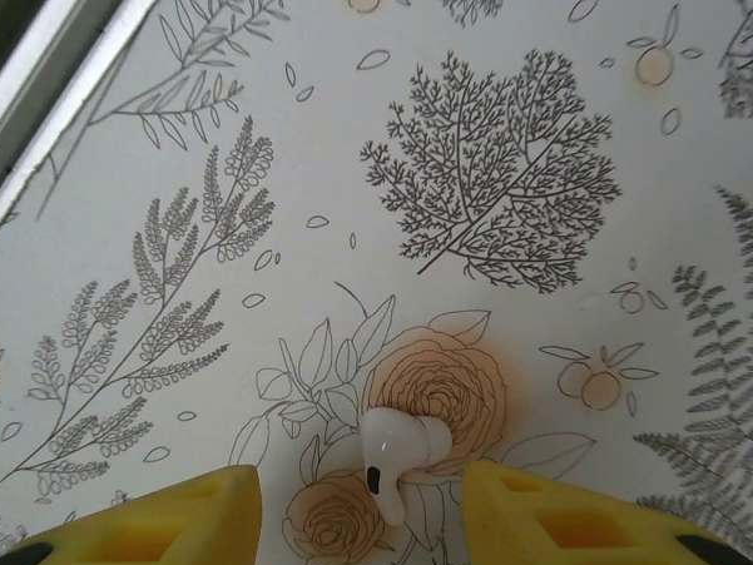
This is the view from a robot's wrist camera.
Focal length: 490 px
> If we want the white earbud @ (400, 454) and the metal rail @ (14, 113) less likely to touch, which way should the metal rail @ (14, 113) be nudged sideways in the picture, right or left?
[a] right
[b] left
b
> A mislabeled point sits on the white earbud @ (400, 454) although it was supposed to mark the metal rail @ (14, 113). Is the mistake an offset to the right or left?
[a] right
[b] left
a
